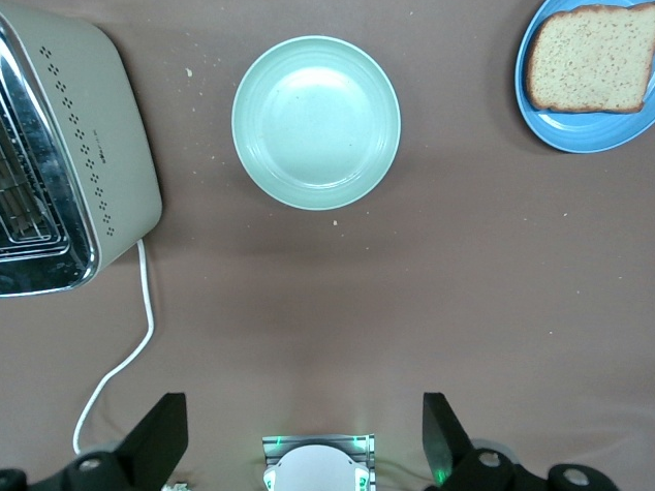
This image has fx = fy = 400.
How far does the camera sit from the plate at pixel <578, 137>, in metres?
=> 0.484 m
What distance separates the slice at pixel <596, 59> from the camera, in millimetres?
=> 443 mm
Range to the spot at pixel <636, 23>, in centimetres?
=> 42.9 cm
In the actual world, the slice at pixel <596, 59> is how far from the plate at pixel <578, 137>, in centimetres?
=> 8.7 cm
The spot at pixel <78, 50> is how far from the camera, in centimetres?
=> 37.6 cm
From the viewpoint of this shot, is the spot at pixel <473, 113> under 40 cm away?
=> no
